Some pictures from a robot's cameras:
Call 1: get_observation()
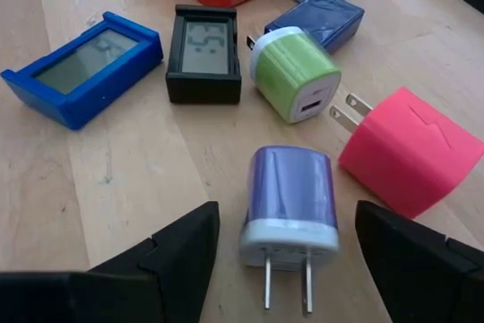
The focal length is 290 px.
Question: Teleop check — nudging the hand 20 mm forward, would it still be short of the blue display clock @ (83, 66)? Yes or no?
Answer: yes

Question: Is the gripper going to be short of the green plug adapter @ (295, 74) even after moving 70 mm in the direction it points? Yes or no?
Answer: no

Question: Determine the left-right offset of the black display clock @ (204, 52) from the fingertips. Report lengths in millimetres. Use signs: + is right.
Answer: -38

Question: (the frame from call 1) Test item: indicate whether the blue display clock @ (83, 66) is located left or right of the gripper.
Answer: left

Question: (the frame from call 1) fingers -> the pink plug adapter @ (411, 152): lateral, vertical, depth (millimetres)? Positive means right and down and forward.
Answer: [+43, -24, +0]

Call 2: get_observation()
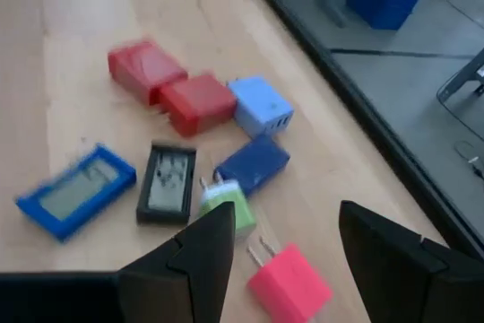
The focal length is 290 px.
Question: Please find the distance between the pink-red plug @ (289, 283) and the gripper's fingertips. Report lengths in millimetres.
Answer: 77

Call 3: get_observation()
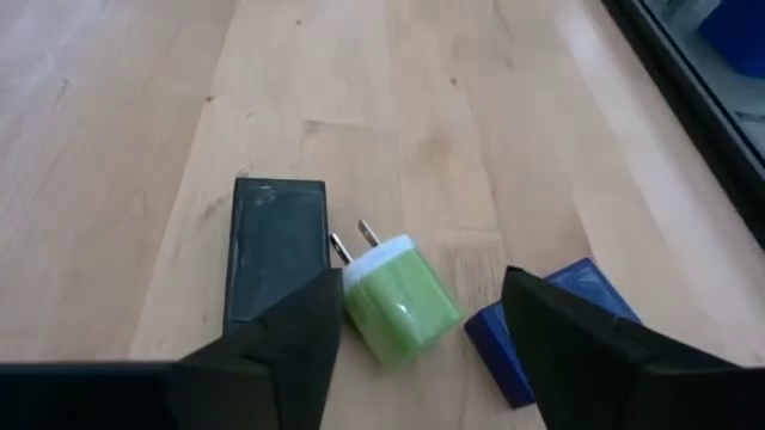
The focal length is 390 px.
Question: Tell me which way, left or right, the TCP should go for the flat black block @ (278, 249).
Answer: left

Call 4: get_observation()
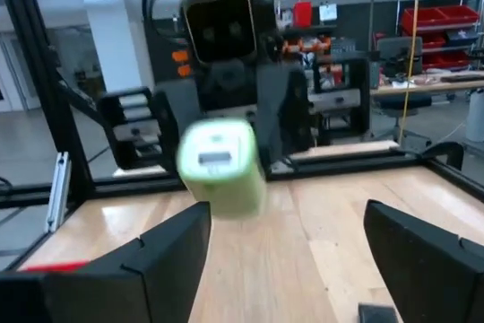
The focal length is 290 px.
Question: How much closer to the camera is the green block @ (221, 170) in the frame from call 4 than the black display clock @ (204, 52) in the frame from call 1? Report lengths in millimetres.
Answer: 45

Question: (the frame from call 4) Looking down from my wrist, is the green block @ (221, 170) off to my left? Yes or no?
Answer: yes

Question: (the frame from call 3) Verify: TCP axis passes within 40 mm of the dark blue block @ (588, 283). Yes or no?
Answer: no

